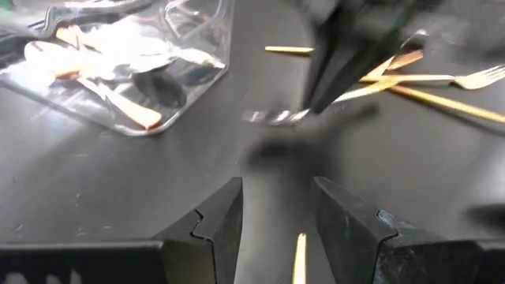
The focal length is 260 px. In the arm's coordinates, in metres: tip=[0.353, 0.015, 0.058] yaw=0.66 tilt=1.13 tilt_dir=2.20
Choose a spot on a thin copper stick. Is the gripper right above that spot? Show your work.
Thin copper stick: pixel (300, 258)
Going straight down, the gripper lands at: (265, 247)
Gap right in the picture ≈ 0.019 m
Gap up in the picture ≈ -0.006 m
Picture right, in the arm's axes = (cos(yaw), sin(yaw)) = (cos(0.66), sin(0.66)) = (0.790, 0.613)
Picture up, in the arm's axes = (-sin(yaw), cos(yaw)) = (-0.613, 0.790)
Move = gap right · picture right + gap up · picture up = 0.019 · (0.790, 0.613) + (-0.006) · (-0.613, 0.790) = (0.019, 0.007) m
New position = tip + move = (0.353, 0.015) + (0.019, 0.007) = (0.372, 0.022) m
Distance to move = √(0.019² + 0.007²) = 0.02025 m
Lined up (within 0.02 m)? 0.02025 ≥ 0.02, so no
